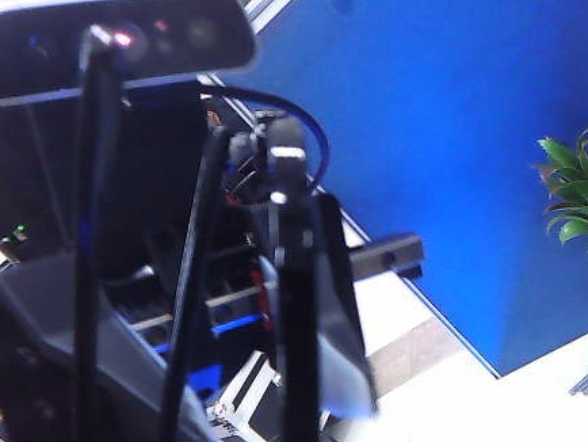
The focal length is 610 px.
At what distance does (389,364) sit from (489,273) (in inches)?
77.33

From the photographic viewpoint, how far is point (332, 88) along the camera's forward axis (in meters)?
0.55

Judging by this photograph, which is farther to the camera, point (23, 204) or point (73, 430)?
point (23, 204)

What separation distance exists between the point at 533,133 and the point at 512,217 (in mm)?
85

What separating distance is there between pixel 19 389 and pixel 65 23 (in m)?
0.09

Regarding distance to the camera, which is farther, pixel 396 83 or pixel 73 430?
pixel 396 83

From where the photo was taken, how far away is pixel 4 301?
162mm

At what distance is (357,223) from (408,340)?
78.68 inches

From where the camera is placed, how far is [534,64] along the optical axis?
50.3 cm

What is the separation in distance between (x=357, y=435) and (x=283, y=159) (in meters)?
2.27

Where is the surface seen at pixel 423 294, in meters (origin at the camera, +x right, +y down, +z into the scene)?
(0.137, 0.078, 0.639)

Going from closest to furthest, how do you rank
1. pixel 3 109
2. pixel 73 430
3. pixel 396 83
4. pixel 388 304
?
pixel 73 430, pixel 3 109, pixel 396 83, pixel 388 304

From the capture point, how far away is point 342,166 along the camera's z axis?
1.921 ft

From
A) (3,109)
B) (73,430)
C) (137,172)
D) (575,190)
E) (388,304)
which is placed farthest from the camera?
(388,304)

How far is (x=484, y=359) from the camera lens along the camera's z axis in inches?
26.18

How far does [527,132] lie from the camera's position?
53.1cm

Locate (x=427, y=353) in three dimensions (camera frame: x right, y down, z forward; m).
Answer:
(0.513, 0.509, 2.324)

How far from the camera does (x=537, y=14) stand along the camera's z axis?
1.590ft

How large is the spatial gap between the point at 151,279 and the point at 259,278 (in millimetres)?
34

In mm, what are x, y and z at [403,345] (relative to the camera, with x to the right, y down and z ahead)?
(454, 517, 2524)

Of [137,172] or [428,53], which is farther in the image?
[428,53]

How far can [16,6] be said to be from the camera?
0.506 feet

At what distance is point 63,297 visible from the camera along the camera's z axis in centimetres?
16.3
